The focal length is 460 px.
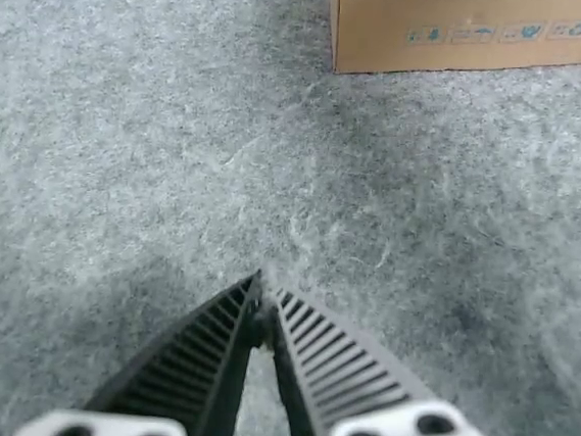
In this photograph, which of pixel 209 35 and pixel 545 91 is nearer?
pixel 545 91

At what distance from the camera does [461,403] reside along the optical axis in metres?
0.169

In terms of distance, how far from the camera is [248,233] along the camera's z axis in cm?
20.1

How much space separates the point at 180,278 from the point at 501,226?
138 mm

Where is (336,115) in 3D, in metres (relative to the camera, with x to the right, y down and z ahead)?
(0.023, -0.050, 0.225)

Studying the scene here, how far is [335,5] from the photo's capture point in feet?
0.672

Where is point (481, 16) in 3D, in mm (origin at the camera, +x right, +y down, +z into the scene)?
(84, -89, 203)

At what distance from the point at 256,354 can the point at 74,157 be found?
0.130 meters

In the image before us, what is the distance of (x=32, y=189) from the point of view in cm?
21.5

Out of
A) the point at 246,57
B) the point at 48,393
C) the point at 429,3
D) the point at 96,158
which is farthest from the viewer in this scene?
the point at 246,57

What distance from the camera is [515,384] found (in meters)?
0.170

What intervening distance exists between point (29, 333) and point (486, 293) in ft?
0.602

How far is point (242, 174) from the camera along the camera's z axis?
21.4 centimetres

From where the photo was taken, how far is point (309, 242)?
19.8 centimetres

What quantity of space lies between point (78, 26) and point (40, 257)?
0.140 m

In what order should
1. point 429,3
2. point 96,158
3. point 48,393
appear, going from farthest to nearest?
point 96,158, point 429,3, point 48,393

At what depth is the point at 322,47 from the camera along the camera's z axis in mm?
245

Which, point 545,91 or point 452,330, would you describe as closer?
point 452,330

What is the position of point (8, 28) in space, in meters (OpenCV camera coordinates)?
(-0.162, -0.109, 0.263)

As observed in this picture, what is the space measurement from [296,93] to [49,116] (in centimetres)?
12.5

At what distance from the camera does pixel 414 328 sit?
0.180 metres

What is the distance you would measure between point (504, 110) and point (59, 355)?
22.4 cm
